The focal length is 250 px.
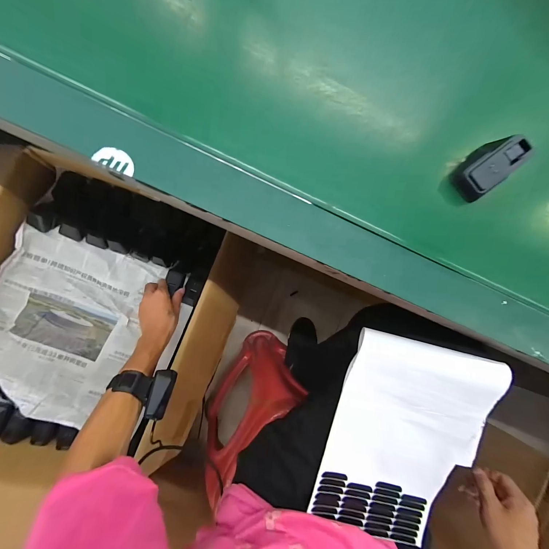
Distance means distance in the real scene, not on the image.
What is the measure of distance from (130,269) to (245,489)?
0.477m

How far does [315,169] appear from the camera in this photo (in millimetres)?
1190

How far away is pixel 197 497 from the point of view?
0.659 metres

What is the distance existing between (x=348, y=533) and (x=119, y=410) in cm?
34.2

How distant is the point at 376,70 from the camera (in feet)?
3.174

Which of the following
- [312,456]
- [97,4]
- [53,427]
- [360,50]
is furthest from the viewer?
[360,50]

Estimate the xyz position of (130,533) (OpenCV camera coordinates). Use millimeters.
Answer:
(-129, 232, 224)

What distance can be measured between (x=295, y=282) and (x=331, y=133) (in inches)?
27.11

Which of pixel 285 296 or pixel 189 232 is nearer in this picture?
pixel 189 232

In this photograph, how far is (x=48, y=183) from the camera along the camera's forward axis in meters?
0.523

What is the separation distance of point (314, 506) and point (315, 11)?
146.0 cm

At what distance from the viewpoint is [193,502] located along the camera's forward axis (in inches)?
25.42

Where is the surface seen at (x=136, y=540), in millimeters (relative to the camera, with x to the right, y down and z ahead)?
(-122, 235, 222)

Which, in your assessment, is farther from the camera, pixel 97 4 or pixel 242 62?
pixel 242 62

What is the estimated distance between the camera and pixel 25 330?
496mm

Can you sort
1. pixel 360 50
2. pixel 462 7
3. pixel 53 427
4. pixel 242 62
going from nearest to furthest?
pixel 53 427
pixel 462 7
pixel 360 50
pixel 242 62

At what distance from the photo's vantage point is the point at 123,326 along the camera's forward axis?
54.9 centimetres

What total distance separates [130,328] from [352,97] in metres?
1.163

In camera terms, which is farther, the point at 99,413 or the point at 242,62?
the point at 242,62

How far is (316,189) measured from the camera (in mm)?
1211

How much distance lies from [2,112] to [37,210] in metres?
0.160

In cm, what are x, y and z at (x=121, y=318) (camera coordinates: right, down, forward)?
(-33.6, 9.5, 55.0)

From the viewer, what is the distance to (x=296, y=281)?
3.244ft
